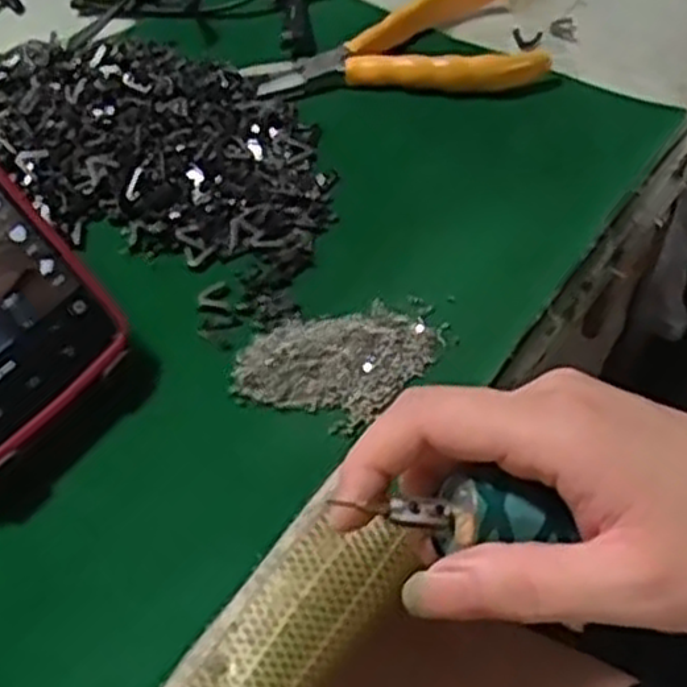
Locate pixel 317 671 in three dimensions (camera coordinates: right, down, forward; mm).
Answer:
(-8, 99, 293)

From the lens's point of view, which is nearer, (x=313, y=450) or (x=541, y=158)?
(x=313, y=450)

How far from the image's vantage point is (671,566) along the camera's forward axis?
0.243 meters

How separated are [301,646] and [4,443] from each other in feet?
0.388

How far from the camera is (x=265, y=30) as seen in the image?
496 mm

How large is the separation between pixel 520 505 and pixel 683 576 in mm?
47

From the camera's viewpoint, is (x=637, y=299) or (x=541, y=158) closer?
(x=541, y=158)

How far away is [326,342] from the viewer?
355 mm

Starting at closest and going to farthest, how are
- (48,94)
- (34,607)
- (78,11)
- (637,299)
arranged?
(34,607), (48,94), (78,11), (637,299)

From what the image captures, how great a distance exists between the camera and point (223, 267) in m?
0.391

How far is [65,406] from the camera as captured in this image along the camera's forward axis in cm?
33.4

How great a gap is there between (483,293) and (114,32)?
0.265 meters

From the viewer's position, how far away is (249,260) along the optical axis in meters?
0.393

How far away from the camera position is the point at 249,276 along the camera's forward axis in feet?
1.270

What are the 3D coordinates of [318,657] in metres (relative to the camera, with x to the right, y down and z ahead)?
(-0.008, 0.095, 0.294)

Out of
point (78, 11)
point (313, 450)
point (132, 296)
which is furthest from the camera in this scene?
point (78, 11)

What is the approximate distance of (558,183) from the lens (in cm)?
40.1

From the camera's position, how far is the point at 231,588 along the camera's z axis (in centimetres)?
30.5

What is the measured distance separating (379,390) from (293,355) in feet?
0.112

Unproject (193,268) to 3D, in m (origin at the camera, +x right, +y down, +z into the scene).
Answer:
(-0.061, -0.031, 0.389)

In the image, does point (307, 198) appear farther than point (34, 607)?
Yes

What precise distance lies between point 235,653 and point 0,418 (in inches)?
4.35

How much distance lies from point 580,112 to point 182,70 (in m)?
0.185
